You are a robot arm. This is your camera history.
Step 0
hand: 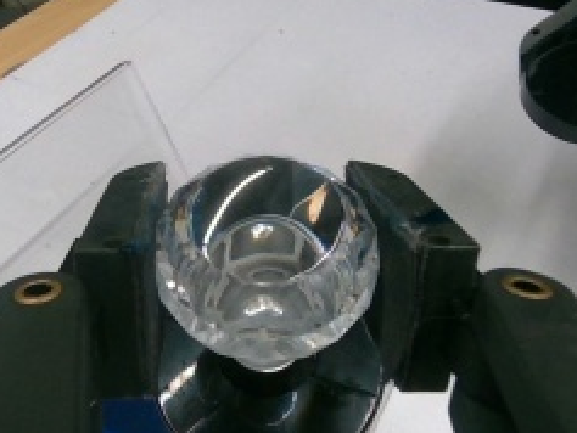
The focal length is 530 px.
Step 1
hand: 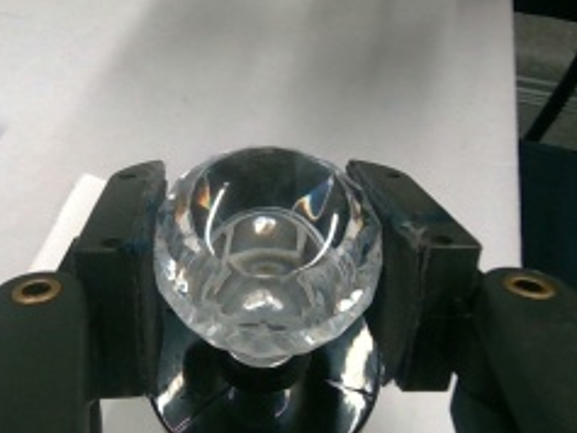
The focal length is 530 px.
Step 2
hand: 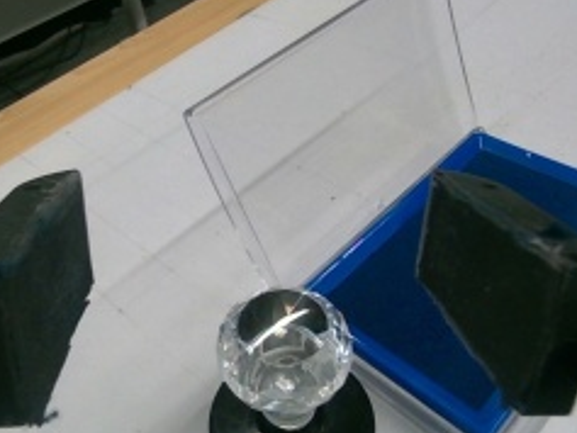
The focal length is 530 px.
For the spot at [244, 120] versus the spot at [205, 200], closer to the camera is the spot at [244, 120].
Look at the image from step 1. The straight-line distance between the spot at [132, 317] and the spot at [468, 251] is 5 centimeters.
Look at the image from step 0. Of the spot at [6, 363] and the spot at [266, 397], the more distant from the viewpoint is the spot at [266, 397].
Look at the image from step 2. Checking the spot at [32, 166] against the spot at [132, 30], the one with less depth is the spot at [32, 166].
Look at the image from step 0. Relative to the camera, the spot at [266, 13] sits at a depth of 48 centimeters.
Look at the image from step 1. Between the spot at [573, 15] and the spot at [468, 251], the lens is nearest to the spot at [468, 251].
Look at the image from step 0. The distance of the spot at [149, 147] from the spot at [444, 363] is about 21 centimeters.
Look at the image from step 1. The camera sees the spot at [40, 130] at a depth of 19 centimeters.
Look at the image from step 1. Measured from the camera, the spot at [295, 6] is 25 centimeters away.
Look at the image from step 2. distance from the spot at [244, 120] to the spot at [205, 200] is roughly 10 centimeters
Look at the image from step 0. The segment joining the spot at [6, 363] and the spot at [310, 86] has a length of 36 centimeters.
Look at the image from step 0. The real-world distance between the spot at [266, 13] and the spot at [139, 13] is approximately 11 centimeters.
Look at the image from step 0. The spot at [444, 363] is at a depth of 9 centimeters.
